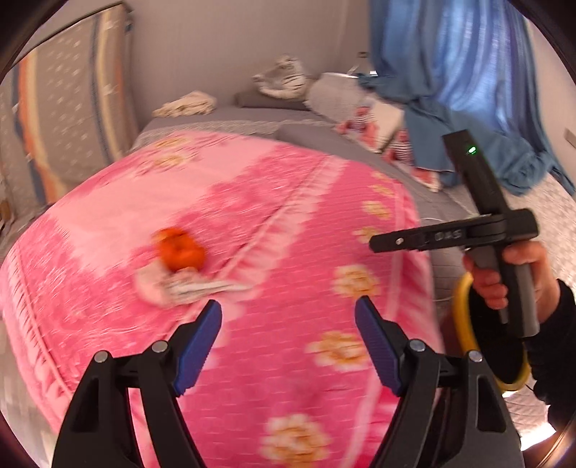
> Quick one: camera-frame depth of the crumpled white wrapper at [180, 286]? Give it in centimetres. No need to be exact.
18 cm
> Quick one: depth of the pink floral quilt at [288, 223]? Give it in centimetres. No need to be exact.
31 cm
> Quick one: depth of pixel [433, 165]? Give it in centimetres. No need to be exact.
86 cm
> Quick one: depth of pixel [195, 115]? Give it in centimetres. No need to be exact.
139 cm
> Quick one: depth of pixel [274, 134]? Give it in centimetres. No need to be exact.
135 cm
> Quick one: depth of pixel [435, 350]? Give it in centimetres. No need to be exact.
19 cm
